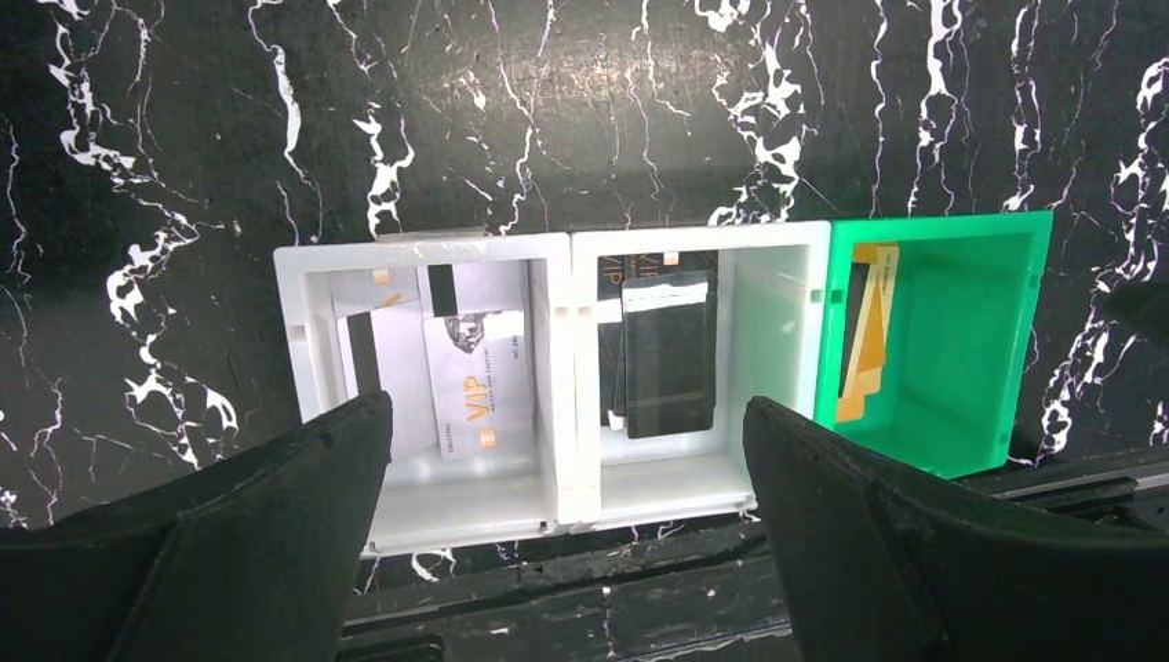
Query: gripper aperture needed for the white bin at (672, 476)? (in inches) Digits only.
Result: 4.7
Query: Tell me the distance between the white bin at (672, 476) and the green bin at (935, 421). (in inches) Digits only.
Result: 6.6
